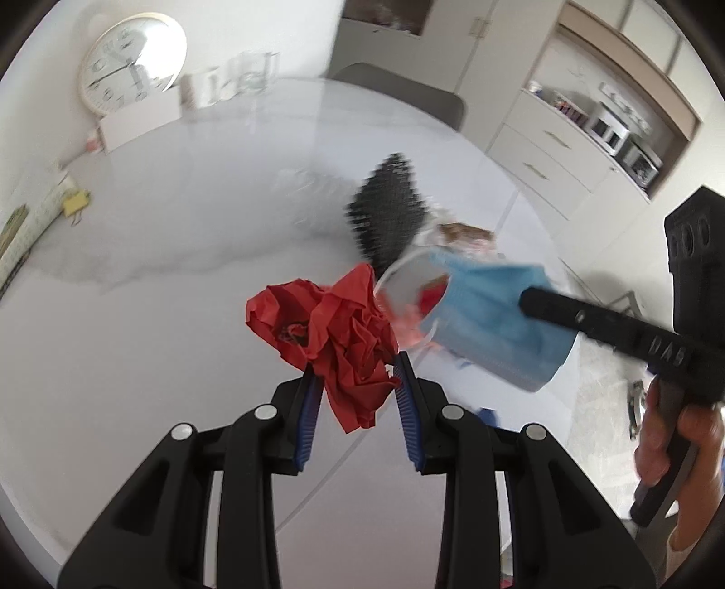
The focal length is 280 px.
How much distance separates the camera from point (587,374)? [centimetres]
127.4
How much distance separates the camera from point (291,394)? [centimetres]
8.8
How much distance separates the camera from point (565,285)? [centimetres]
41.3
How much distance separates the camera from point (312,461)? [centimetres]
20.0
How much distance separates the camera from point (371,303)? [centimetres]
9.6
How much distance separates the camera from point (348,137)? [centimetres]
49.0
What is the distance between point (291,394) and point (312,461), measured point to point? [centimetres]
15.5
